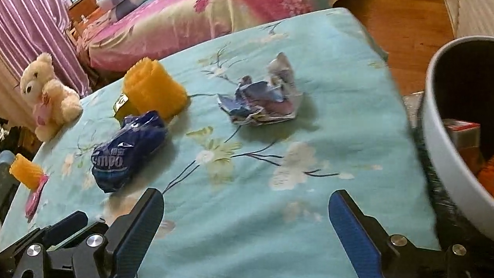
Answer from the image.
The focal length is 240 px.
To fit around the orange cup, the fingers should spread 2 inches.
From the viewpoint of this photo, the orange cup is 10 inches away.
Of the teddy bear and the crumpled blue-white wrapper, the one sitting further away is the teddy bear.
As the crow flies, the crumpled blue packet located at (x=128, y=156) to the orange cup located at (x=153, y=89) is 3 inches.
